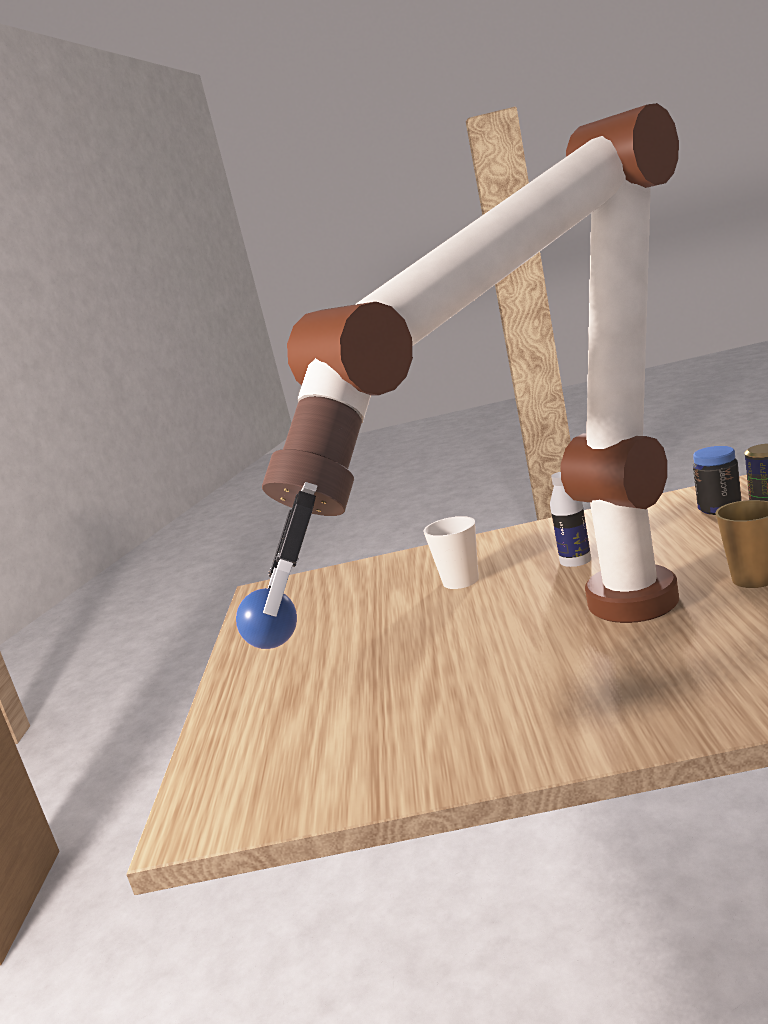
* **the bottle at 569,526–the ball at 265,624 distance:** 64.9 centimetres.
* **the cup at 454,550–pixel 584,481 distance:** 28.2 centimetres.
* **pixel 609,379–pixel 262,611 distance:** 53.7 centimetres.
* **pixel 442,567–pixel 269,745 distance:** 42.6 centimetres.
